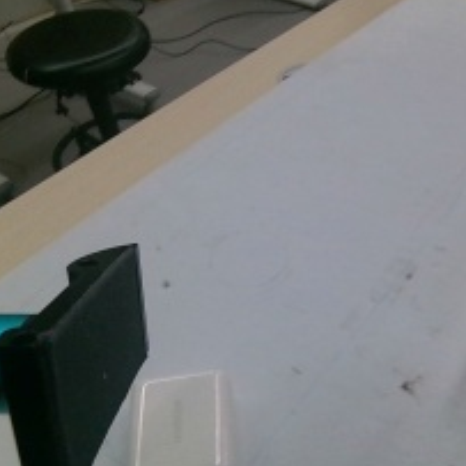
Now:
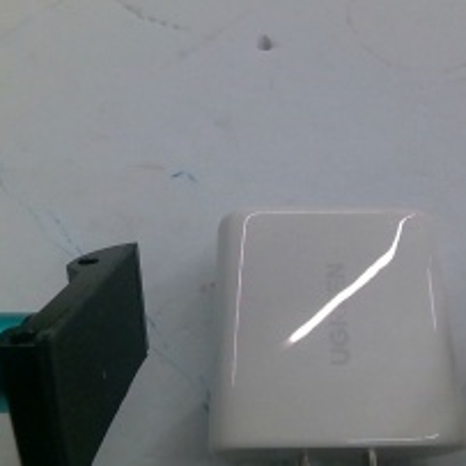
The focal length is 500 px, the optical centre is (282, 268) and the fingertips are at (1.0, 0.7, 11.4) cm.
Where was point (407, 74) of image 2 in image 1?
[240, 290]
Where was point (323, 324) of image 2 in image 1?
[172, 427]
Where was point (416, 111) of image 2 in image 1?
[243, 310]
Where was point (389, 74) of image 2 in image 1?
[230, 292]
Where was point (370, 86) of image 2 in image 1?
[220, 300]
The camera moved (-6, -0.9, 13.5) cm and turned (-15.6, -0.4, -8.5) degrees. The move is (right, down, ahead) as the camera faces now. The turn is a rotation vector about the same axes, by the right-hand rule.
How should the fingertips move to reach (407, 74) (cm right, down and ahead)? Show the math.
Match in image 1: (240, 290)
Lens distortion: small
Without the rotation = (240, 290) rotated by (15.6, 0.4, 8.5) degrees = (250, 146)
Shift in x = 250 - 407 = -157 px
Pixels from centre = 250 - 282 = -32 px
Depth = (focal length × move right - pixels from centre × move ahead) / shift = (500 × (-6) - (-32) × 13.5) / (-157) = (-3000 - (-432)) / (-157) = -2568 / (-157) = 16.4 cm
Right of the camera = (x - centre x) × depth / focal length = (407 - 282) × 16.4 / 500 = 4.1 cm
Down from the camera = (y - centre y) × depth / focal length = (74 - 268) × 16.4 / 500 = -6.4 cm
Offset = (right, down, depth) - fingertips = (4.1, -6.4, 16.4) - (1.0, 0.7, 11.4) = (3.1, -7.1, 5.0) cm
If I closed now, would that point be between the fingertips? no
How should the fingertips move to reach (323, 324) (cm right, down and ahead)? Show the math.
Match in image 1: (172, 427)
Lens distortion: small
Without the rotation = (172, 427) rotated by (15.6, 0.4, 8.5) degrees = (169, 269)
Shift in x = 169 - 323 = -154 px
Pixels from centre = 169 - 282 = -113 px
Depth = (focal length × move right - pixels from centre × move ahead) / shift = (500 × (-6) - (-113) × 13.5) / (-154) = (-3000 - (-1525.5)) / (-154) = -1474.5 / (-154) = 9.6 cm
Right of the camera = (x - centre x) × depth / focal length = (323 - 282) × 9.6 / 500 = 0.8 cm
Down from the camera = (y - centre y) × depth / focal length = (324 - 268) × 9.6 / 500 = 1.1 cm
Offset = (right, down, depth) - fingertips = (0.8, 1.1, 9.6) - (1.0, 0.7, 11.4) = (-0.2, 0.4, -1.8) cm
If I closed now, would that point be between the fingertips? yes
